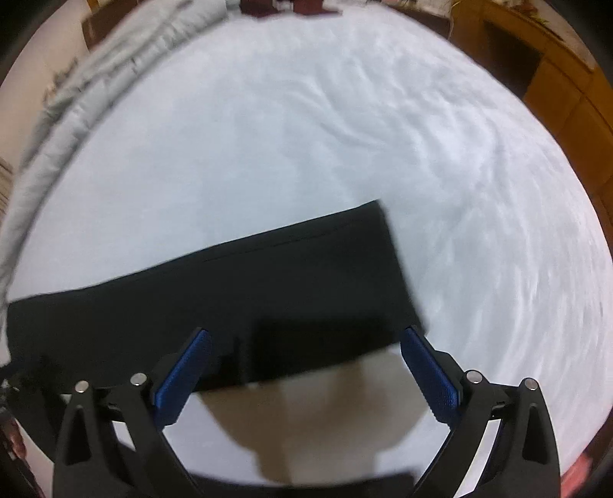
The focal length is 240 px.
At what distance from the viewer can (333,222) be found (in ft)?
0.63

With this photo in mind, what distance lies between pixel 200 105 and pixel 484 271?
46.0cm

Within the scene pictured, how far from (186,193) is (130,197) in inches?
4.50

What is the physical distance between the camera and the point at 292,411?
0.15 meters

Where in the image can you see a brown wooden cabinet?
(556, 88)

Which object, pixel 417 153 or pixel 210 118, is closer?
pixel 417 153

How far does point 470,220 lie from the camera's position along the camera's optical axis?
6.84 inches

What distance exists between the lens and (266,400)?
0.495 ft

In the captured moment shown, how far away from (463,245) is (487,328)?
0.07m

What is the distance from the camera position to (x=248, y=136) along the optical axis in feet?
0.84

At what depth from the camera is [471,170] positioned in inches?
7.49

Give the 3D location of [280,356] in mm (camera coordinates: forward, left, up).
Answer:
(162, 19, -71)

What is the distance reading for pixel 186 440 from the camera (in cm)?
14.0

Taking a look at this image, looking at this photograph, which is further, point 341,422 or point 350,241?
point 350,241

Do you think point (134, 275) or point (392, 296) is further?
point (134, 275)

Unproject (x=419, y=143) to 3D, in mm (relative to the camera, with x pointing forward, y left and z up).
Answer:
(211, -123, 125)

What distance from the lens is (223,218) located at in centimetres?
21.4

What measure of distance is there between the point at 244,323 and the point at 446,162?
247 mm
